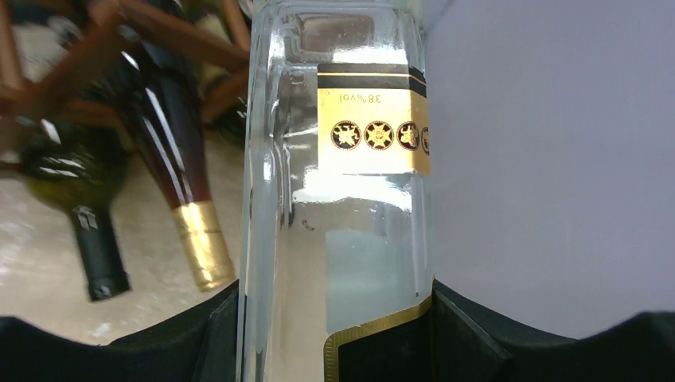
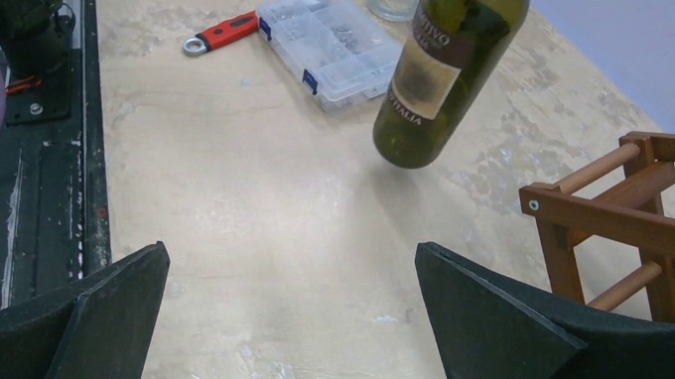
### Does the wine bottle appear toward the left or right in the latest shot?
right

